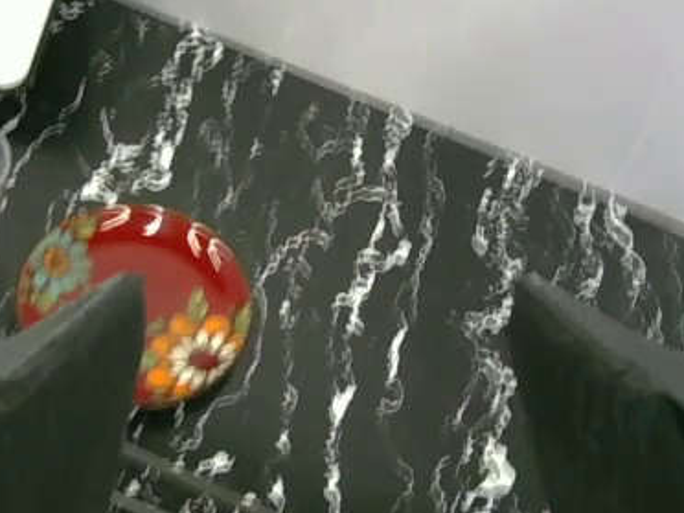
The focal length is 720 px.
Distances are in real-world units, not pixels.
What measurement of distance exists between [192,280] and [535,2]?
393 millimetres

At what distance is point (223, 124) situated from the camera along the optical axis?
25.38 inches

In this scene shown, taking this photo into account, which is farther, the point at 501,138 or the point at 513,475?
the point at 501,138

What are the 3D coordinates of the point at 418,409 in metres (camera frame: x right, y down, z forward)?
(0.056, 0.112, 0.547)

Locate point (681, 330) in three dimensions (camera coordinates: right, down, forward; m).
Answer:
(0.326, 0.070, 0.701)

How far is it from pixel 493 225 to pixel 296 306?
0.233 m

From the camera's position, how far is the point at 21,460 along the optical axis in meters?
0.093

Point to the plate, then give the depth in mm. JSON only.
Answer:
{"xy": [170, 271], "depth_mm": 529}

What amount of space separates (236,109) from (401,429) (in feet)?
1.064

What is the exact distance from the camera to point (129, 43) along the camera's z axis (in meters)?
0.663

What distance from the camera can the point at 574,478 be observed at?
4.48 inches

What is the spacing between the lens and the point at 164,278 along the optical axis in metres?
0.524

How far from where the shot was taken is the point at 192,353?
0.498m

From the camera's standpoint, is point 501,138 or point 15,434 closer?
point 15,434

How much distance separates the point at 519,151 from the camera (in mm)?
771

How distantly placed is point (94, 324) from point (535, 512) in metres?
0.482

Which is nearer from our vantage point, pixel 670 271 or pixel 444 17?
pixel 444 17

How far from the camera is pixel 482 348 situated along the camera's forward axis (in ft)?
1.973
